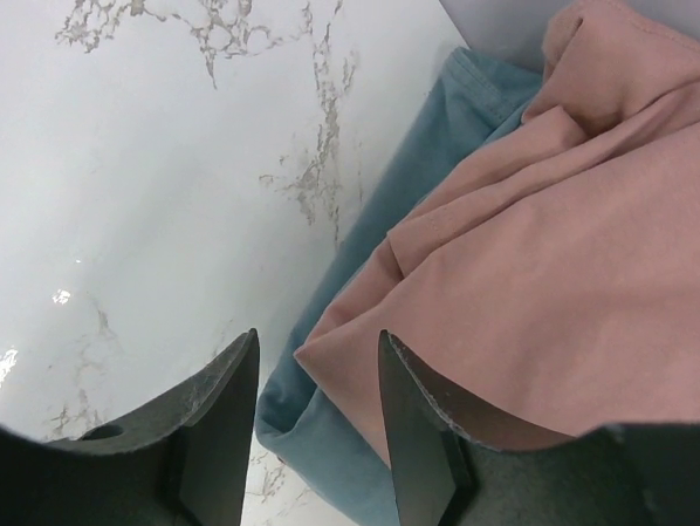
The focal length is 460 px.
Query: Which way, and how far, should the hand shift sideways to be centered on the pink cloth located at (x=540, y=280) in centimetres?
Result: It's 8.8 cm to the right.
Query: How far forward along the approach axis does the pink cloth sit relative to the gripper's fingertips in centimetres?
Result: About 3.6 cm along the axis.
